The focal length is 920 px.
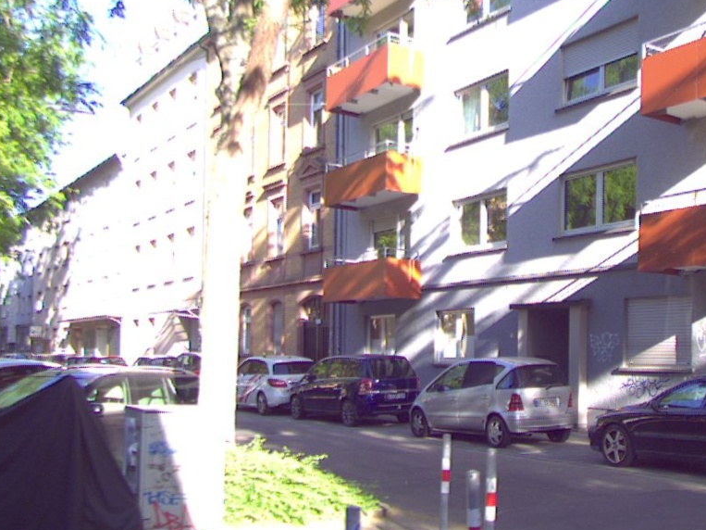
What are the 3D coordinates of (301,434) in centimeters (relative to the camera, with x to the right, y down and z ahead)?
(-106, 342, 1929)

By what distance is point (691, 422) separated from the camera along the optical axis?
12.2 metres

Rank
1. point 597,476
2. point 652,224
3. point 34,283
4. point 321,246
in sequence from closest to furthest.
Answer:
point 597,476, point 652,224, point 321,246, point 34,283

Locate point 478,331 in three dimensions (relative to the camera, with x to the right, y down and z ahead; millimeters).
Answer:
(3149, 1567, 22503)

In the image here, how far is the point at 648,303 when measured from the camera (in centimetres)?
1784

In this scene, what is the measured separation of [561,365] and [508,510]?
286 inches

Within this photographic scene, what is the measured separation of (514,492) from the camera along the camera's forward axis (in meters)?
11.2

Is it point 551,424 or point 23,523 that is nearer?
point 23,523

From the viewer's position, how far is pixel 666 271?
1731 centimetres

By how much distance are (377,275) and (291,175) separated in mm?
9095

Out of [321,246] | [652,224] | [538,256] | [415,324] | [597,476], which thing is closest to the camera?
[597,476]

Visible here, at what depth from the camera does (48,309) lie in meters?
68.8

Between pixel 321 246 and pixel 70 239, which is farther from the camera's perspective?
pixel 70 239

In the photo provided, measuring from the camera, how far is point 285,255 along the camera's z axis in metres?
32.8

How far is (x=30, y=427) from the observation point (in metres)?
7.10

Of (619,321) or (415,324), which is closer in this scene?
(619,321)

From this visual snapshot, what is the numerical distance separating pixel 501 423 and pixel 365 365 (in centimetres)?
528

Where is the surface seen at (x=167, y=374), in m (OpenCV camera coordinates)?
(-2.55, 1.48, 12.95)

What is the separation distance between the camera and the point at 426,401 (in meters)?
18.4

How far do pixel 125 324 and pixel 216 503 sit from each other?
42542 millimetres

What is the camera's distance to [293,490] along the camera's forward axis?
30.2 feet

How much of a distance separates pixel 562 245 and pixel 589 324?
1.93 m

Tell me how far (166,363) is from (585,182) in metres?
10.8
